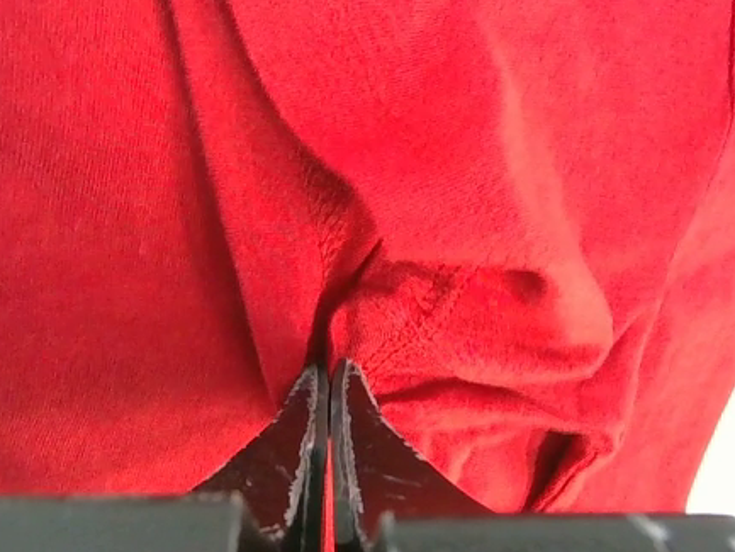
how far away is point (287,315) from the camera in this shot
Somewhere near 13.4 cm.
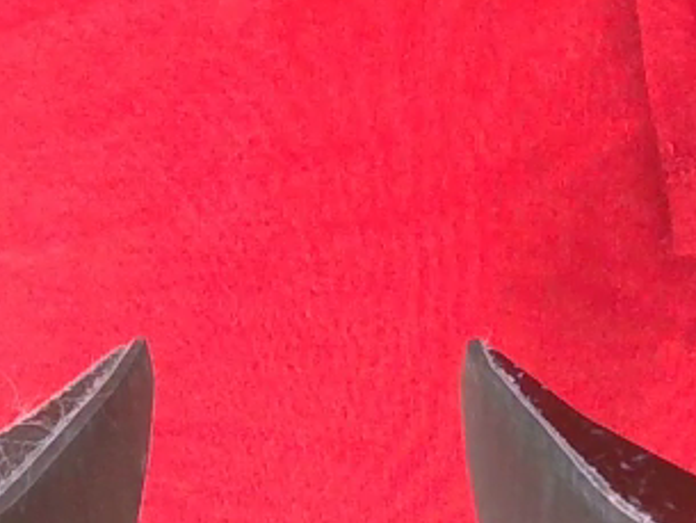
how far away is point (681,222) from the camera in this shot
Somewhere near 21.1 cm.
